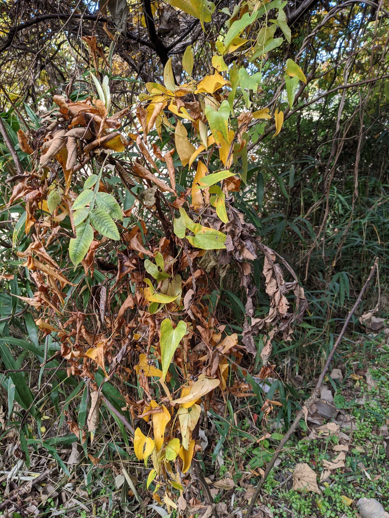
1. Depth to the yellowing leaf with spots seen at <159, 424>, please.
63.3 cm
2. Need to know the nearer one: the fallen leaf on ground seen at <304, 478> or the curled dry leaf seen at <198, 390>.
The curled dry leaf
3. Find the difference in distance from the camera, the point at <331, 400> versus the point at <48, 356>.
32.4 cm
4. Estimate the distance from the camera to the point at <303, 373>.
134.1 cm
